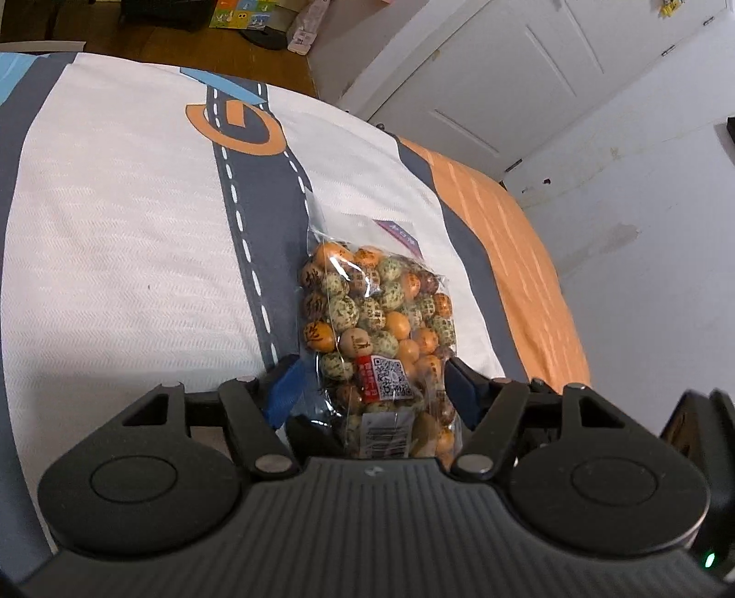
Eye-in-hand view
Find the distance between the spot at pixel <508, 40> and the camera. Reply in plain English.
Close to 852 millimeters.
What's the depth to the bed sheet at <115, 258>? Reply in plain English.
Close to 121 millimeters.
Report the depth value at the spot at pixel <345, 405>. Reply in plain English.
I'd say 138 millimeters.
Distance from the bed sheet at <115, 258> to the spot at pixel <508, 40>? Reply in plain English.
I get 1220 millimeters.
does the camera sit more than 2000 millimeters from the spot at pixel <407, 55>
Nope
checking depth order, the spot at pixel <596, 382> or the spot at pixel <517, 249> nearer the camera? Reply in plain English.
The spot at pixel <517, 249> is in front.
